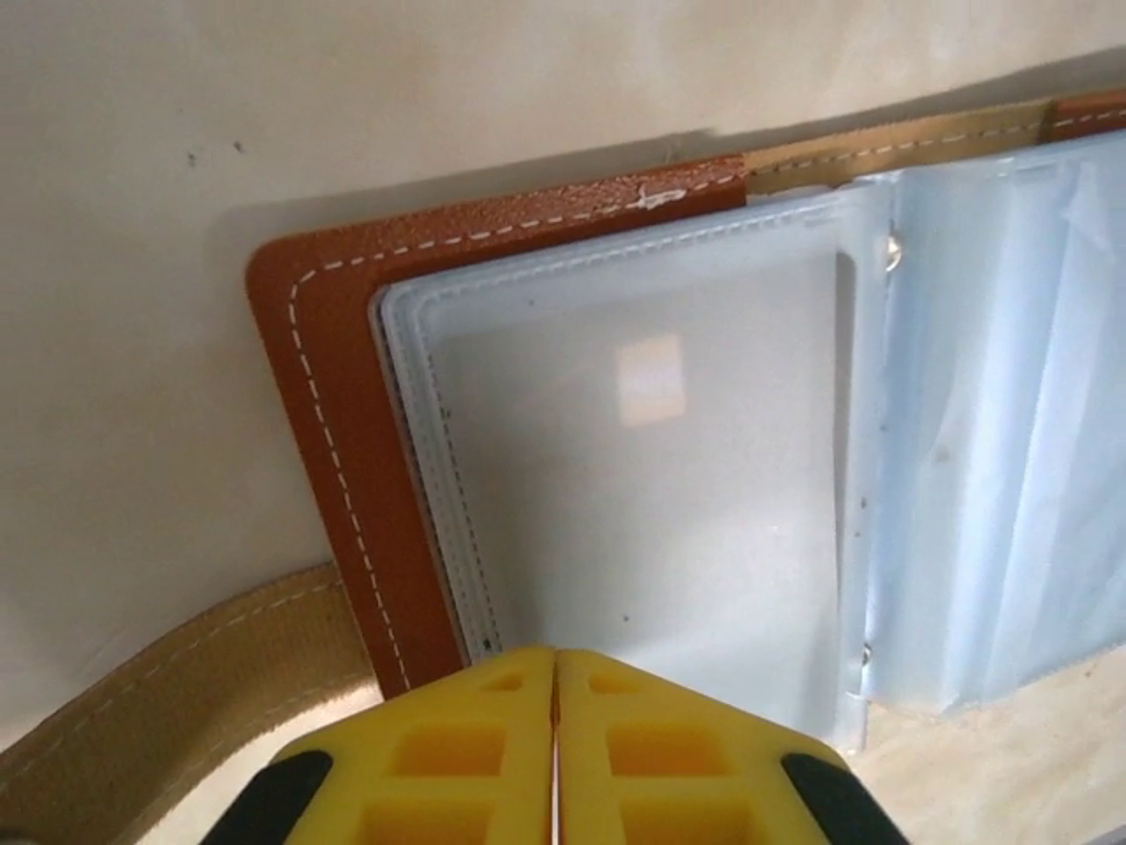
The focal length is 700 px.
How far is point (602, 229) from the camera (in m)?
0.079
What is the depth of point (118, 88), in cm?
6.5
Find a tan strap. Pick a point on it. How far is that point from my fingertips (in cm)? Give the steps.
Where the fingertips would meet: pixel (557, 681), depth ≈ 9.4 cm
Tan strap: pixel (160, 722), depth ≈ 8.2 cm
Forward = object depth − fingertip depth = 8.2 − 9.4 = -1.2 cm
Right of the fingertips ≈ -4.8 cm
Down from the fingertips ≈ 0.1 cm
Total distance = √(forward² + right² + down²) = √((-1.2)² + (-4.8)² + 0.1²) = 4.9 cm
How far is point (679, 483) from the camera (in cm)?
9.2
